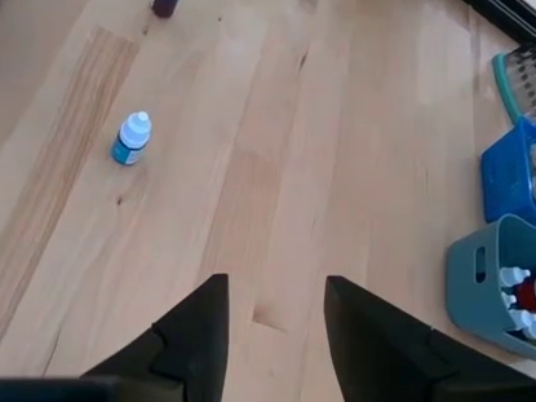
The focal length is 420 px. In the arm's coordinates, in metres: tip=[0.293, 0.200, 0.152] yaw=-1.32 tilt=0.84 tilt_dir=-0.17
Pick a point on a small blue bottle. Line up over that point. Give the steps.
Small blue bottle: pixel (136, 128)
Where the gripper would land: (143, 349)
Offset right in the image ≈ -0.024 m
Offset up in the image ≈ 0.124 m
Image right, in the arm's axes = (cos(yaw), sin(yaw)) = (cos(-1.32), sin(-1.32)) = (0.248, -0.969)
Image up, in the arm's axes = (-sin(yaw), cos(yaw)) = (0.969, 0.248)
Move = offset right × image right + offset up × image up = -0.024 × (0.248, -0.969) + 0.124 × (0.969, 0.248) = (0.114, 0.054) m
New position = tip + move = (0.293, 0.200) + (0.114, 0.054) = (0.407, 0.254) m
Distance to move = √(0.114² + 0.054²) = 0.126 m
Lined up already (within 0.02 m)? 0.126 ≥ 0.02, so no
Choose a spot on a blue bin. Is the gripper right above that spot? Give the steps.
Blue bin: pixel (506, 162)
Where the gripper would land: (143, 349)
Offset right in the image ≈ 0.359 m
Offset up in the image ≈ 0.201 m
Image right, in the arm's axes = (cos(yaw), sin(yaw)) = (cos(-1.32), sin(-1.32)) = (0.248, -0.969)
Image up, in the arm's axes = (-sin(yaw), cos(yaw)) = (0.969, 0.248)
Move = offset right × image right + offset up × image up = 0.359 × (0.248, -0.969) + 0.201 × (0.969, 0.248) = (0.284, -0.298) m
New position = tip + move = (0.293, 0.200) + (0.284, -0.298) = (0.577, -0.098) m
Distance to move = √(0.284² + (-0.298)²) = 0.412 m
Lined up (within 0.02 m)? 0.412 ≥ 0.02, so no
